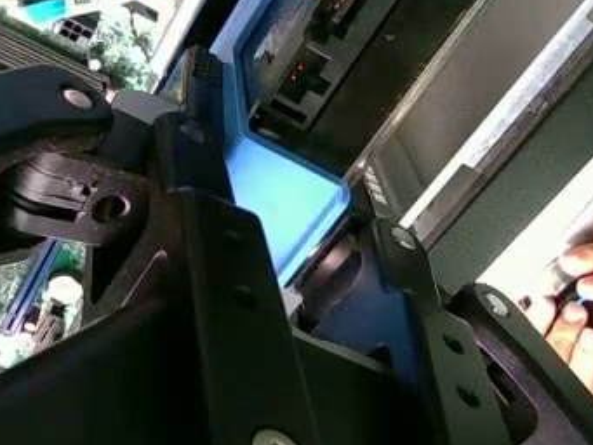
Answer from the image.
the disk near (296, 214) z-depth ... 13.7 cm
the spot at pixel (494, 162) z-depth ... 18.1 cm
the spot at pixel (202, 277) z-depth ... 8.2 cm
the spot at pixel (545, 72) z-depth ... 17.2 cm
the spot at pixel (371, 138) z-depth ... 14.5 cm
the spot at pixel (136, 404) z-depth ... 7.1 cm
